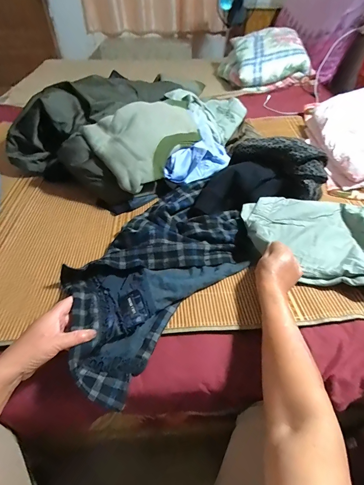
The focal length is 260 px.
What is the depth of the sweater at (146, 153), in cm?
76.2
